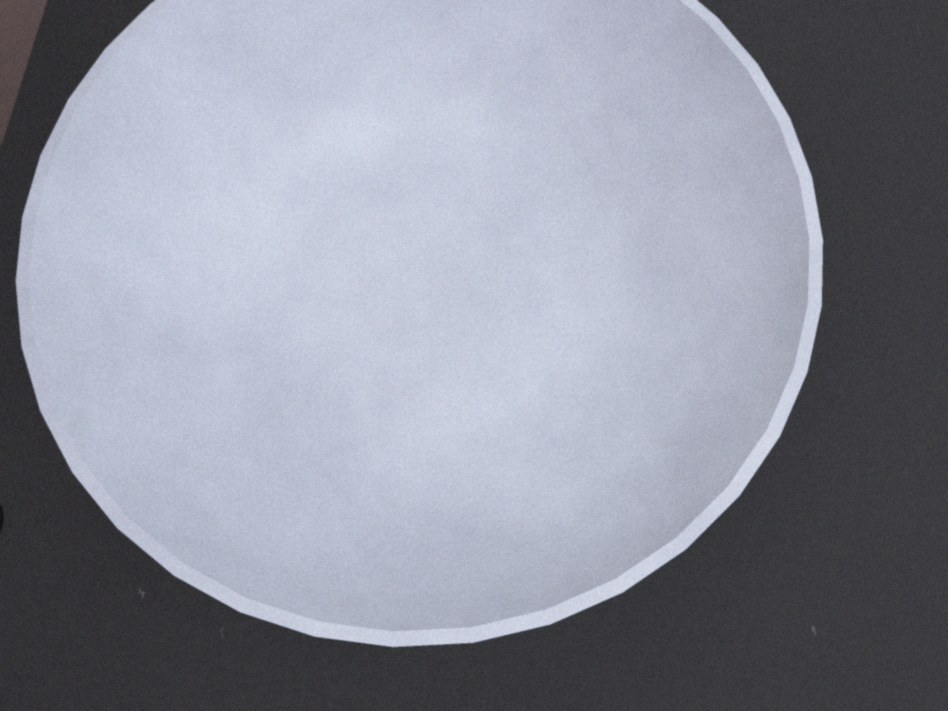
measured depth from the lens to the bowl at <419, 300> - 26.5 cm
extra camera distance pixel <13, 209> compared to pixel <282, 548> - 5.6 cm
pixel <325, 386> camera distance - 25.8 cm
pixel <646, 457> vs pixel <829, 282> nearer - pixel <646, 457>
